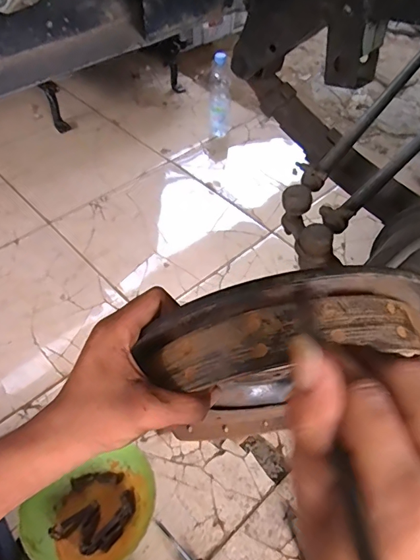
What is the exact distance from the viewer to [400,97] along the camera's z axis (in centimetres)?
149.6

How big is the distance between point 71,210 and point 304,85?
1013 millimetres

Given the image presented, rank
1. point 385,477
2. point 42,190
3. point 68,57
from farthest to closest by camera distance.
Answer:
point 42,190 > point 68,57 > point 385,477

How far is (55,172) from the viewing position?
3.818 feet

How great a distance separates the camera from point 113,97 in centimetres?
149.4

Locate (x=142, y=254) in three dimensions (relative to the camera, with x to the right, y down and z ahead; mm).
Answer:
(-155, -58, 995)

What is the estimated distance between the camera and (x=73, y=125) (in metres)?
1.33

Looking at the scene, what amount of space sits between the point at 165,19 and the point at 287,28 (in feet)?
0.57

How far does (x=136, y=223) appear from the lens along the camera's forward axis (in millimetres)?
1079

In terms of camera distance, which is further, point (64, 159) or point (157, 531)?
point (64, 159)

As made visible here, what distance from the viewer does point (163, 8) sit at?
1.874ft

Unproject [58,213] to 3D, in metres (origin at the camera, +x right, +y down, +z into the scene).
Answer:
(-0.374, -0.165, 1.076)

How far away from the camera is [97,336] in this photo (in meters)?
0.29

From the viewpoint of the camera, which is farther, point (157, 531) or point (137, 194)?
point (137, 194)

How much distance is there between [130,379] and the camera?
281 millimetres

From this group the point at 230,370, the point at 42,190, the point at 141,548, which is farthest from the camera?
the point at 42,190

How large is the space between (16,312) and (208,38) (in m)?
1.33

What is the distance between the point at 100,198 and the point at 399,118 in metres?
0.95

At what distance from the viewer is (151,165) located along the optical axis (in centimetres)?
124.2

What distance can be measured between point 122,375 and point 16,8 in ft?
0.95

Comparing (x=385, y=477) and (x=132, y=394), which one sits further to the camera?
(x=132, y=394)

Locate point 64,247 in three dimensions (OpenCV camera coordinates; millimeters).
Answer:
(-336, -76, 1006)

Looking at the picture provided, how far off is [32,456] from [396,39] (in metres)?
2.15
